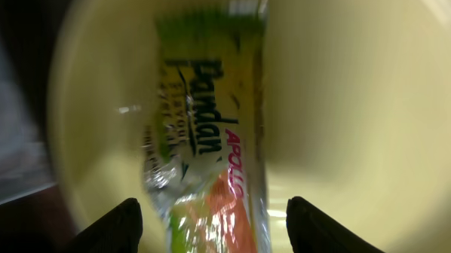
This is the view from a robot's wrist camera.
Move the end effector until it points at the yellow plate at <357, 51> — how far in each direction, sideways and vertical, in centimetres?
Right: 6.0 centimeters, up: 5.6 centimeters.
Quick check: fingertips to the yellow plate at <357, 51>, along the approach axis, how far, in centimetres?
~3.0 centimeters.
